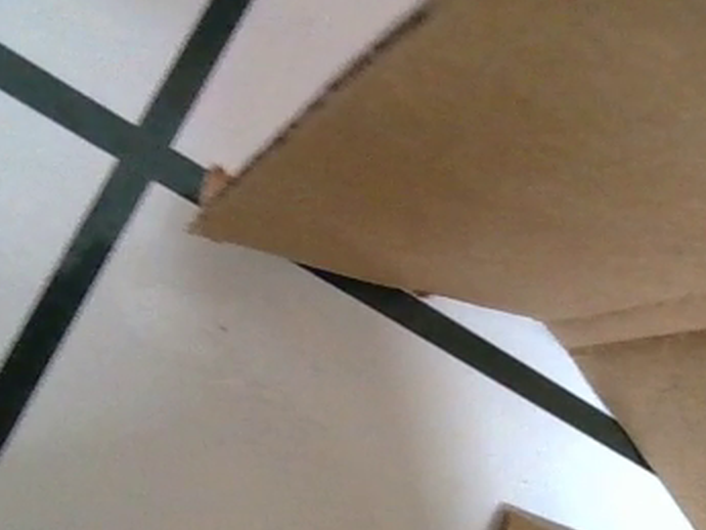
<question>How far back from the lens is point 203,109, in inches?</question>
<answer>3.6 inches.</answer>
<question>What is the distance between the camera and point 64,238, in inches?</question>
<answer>3.3 inches.</answer>
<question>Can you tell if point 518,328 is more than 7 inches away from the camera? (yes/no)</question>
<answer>No.</answer>
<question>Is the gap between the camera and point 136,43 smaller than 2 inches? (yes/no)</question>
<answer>No.</answer>
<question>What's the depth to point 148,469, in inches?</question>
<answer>3.3 inches.</answer>
